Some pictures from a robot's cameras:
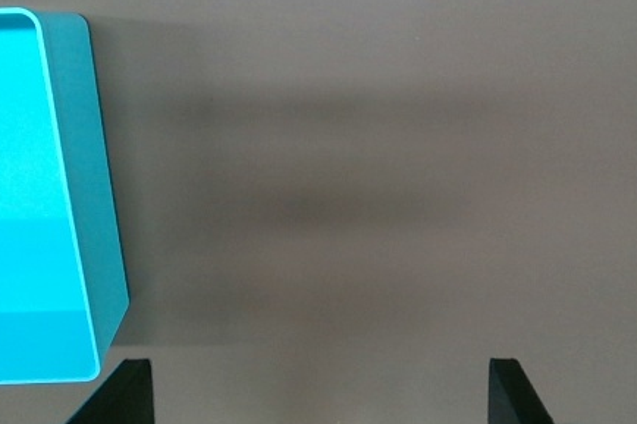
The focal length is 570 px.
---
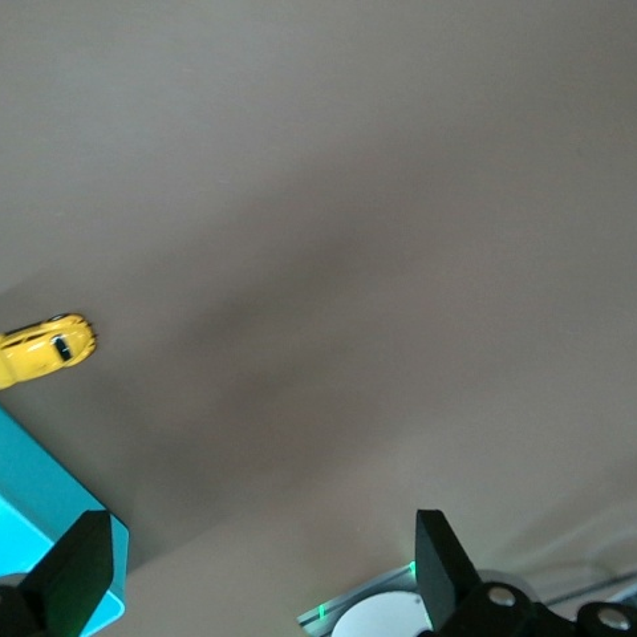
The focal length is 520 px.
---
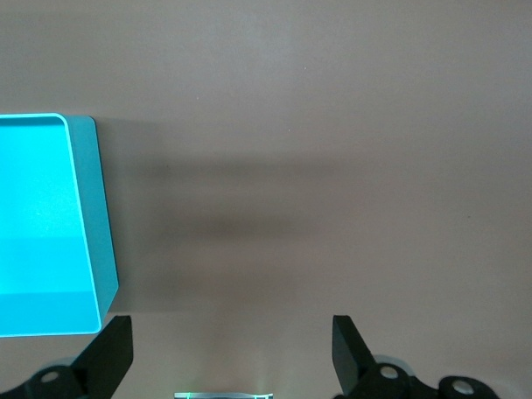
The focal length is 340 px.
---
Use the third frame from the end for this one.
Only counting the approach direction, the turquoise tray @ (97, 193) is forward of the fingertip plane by 34.6cm.
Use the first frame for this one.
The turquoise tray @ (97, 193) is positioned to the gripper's left.
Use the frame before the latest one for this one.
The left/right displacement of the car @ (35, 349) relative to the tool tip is 22.5cm left.
